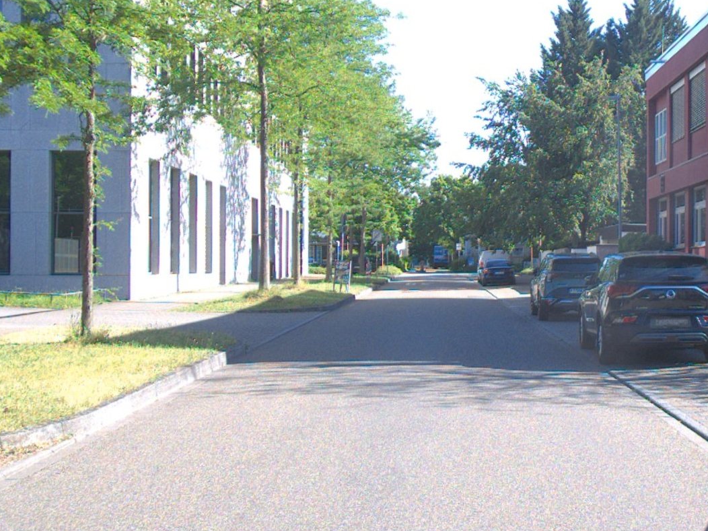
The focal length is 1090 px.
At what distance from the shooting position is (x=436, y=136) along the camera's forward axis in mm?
77643

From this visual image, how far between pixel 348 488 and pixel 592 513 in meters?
1.71

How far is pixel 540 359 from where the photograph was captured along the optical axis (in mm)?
16515

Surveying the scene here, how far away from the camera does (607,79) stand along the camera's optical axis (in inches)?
2214

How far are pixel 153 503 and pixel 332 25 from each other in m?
25.5

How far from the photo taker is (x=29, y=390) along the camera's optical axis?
1174cm

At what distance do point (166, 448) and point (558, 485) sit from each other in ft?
11.4

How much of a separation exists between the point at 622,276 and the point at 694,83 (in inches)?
889

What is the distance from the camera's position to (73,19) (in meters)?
15.4

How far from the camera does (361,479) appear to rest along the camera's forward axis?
7.64 m

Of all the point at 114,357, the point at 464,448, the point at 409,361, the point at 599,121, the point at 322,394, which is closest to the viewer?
the point at 464,448

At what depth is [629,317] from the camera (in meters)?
15.3

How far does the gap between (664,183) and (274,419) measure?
3114 centimetres

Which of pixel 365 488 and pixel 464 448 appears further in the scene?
pixel 464 448

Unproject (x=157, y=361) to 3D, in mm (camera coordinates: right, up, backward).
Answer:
(-2578, -1207, -14773)

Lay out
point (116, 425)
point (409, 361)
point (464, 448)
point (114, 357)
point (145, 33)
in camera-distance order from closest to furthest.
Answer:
point (464, 448) → point (116, 425) → point (114, 357) → point (409, 361) → point (145, 33)

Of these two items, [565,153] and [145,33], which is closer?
[145,33]

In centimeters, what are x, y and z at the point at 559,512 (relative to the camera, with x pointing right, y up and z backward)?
(126, -144, -659)

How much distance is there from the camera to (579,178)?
52.3 meters

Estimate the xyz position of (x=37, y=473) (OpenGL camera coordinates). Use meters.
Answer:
(-2.32, -1.46, -8.33)

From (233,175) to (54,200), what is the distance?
1731cm

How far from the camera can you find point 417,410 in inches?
430

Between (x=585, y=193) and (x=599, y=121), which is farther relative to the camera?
(x=585, y=193)
